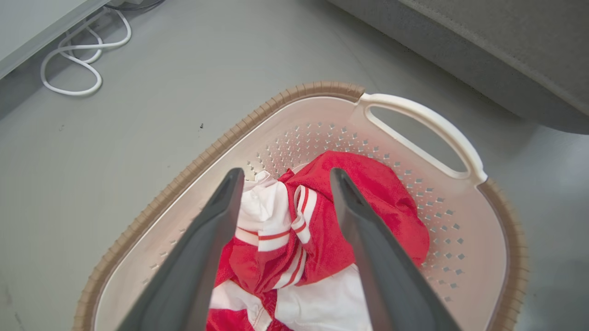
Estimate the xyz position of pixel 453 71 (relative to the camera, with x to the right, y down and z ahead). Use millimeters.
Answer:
(234, -128, 327)

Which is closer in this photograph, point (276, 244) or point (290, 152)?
point (276, 244)

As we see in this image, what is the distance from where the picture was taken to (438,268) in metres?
0.20

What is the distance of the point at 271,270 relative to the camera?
200 millimetres

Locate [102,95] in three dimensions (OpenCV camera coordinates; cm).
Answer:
(-35.1, -11.6, 39.8)

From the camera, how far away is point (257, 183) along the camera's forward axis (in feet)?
0.84

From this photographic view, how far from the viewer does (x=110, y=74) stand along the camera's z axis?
0.41 metres

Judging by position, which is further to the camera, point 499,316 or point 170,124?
point 170,124

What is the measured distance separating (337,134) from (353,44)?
0.27 m

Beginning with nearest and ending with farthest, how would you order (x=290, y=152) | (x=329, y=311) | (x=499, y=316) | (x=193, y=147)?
(x=499, y=316), (x=329, y=311), (x=290, y=152), (x=193, y=147)

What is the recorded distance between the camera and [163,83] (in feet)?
1.33

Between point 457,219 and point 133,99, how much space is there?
499 mm

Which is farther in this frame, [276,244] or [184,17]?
[184,17]

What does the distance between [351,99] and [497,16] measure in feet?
0.63

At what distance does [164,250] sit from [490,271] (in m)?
0.27

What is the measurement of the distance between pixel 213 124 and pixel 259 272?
0.26 metres

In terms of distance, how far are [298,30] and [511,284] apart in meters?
0.47

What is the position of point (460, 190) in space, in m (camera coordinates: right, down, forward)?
(0.138, 0.027, 0.185)

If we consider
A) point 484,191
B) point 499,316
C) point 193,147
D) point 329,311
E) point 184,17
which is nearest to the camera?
point 499,316

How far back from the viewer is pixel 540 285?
27.5cm

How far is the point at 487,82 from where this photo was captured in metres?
0.29

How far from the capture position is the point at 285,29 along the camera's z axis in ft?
1.45

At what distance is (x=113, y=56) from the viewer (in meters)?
0.43
